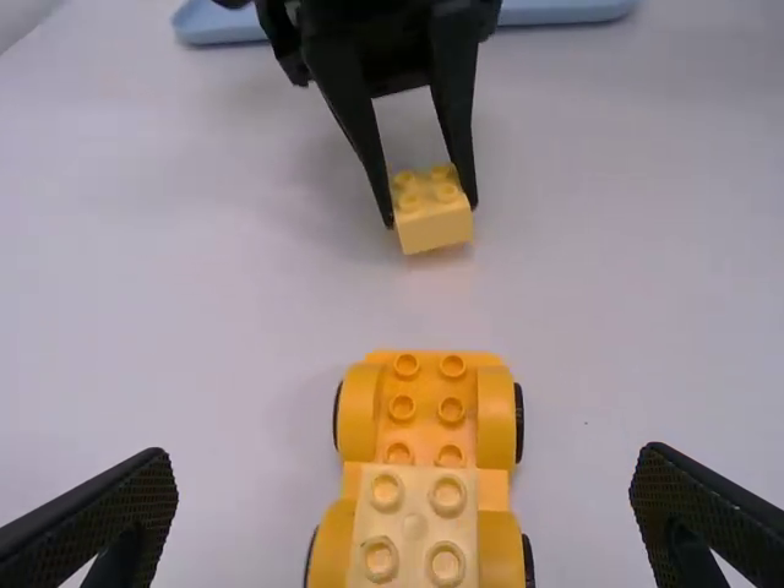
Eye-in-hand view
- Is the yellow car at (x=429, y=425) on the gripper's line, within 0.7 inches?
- Nope
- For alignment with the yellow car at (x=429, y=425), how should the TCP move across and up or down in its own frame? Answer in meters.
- Right 0.008 meters, down 0.033 meters
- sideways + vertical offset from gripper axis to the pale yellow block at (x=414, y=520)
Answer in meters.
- Right 0.003 meters, down 0.031 meters
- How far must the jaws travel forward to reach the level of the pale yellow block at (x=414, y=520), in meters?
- 0.014 meters
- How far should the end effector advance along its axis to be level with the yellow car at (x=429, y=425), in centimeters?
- 5.1 centimeters
